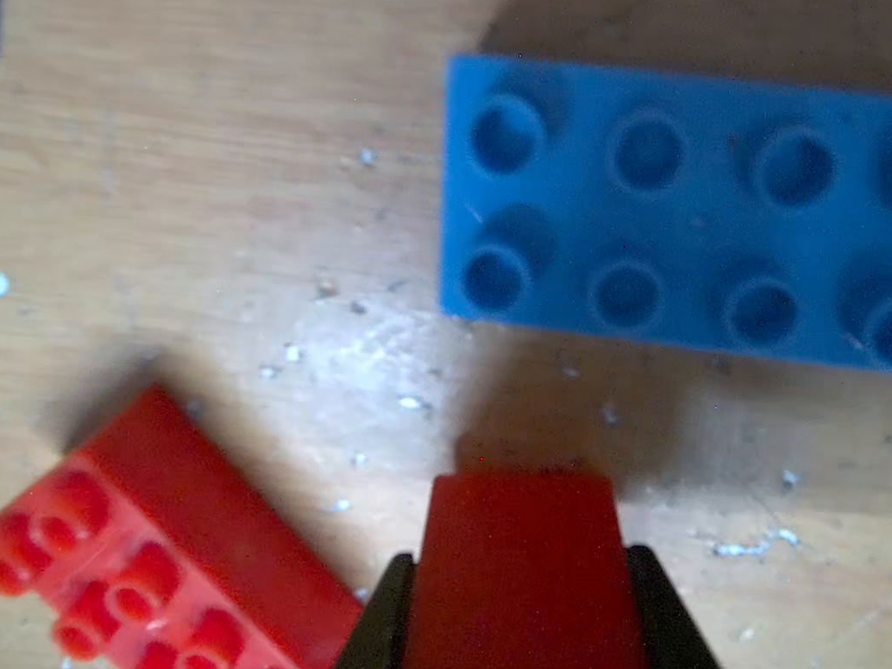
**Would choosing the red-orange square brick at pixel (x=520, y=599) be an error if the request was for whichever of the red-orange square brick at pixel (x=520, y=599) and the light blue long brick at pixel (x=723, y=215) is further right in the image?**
yes

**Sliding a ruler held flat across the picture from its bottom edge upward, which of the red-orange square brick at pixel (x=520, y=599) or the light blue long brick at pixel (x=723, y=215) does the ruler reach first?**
the red-orange square brick

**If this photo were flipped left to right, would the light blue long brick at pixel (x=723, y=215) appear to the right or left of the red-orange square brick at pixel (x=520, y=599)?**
left

